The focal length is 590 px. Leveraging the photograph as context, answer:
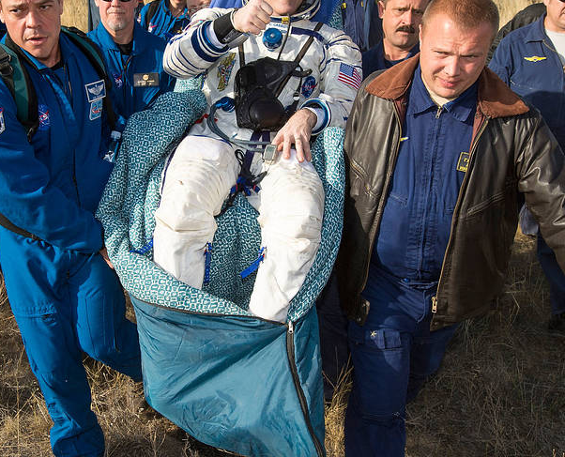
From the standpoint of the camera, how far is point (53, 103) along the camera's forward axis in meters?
2.50

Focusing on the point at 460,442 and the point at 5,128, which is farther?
the point at 460,442

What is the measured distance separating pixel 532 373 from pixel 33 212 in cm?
288

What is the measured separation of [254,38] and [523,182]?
4.77ft

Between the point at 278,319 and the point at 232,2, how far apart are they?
1.83 m

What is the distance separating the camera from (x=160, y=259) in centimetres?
232

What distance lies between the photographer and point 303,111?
102 inches

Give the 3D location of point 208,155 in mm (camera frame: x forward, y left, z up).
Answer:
(2494, 307, 310)

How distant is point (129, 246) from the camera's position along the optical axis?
8.18 ft

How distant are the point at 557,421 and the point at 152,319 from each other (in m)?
2.27

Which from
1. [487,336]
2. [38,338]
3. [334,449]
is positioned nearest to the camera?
[38,338]

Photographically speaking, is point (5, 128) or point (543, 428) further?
point (543, 428)

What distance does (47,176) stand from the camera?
2.38 m

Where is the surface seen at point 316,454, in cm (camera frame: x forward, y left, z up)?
(218, -13, -82)

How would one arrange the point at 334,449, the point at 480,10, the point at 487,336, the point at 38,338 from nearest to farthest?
the point at 480,10 < the point at 38,338 < the point at 334,449 < the point at 487,336

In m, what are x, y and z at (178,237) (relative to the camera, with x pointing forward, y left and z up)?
(2.32, 0.40, -0.03)

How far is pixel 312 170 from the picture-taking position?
2.49m

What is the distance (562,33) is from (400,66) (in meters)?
1.98

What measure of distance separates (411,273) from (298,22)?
4.46 feet

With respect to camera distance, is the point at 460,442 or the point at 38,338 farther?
the point at 460,442

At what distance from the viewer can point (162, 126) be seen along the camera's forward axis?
2717 millimetres

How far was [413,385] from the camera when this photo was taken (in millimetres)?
2815

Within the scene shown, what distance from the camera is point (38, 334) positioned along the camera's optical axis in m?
2.56
